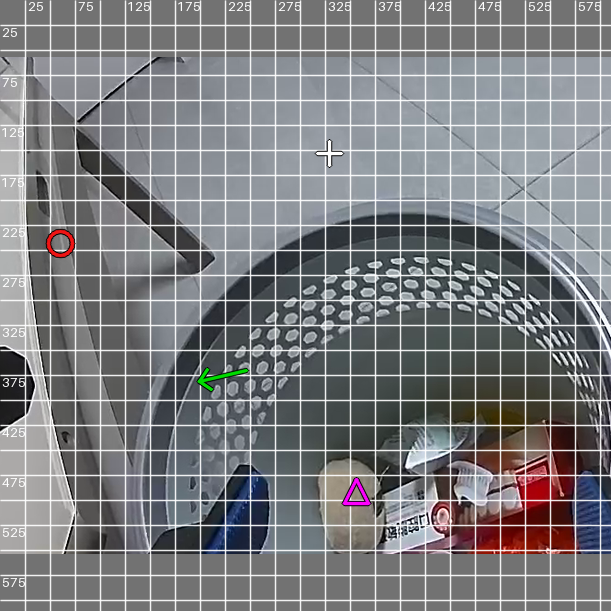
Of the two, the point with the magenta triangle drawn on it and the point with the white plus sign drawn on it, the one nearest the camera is the point with the magenta triangle drawn on it.
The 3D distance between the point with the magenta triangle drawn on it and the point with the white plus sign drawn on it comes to 120.3 cm.
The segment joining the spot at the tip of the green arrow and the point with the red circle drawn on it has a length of 33.5 cm.
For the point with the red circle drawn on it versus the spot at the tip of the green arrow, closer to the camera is the spot at the tip of the green arrow.
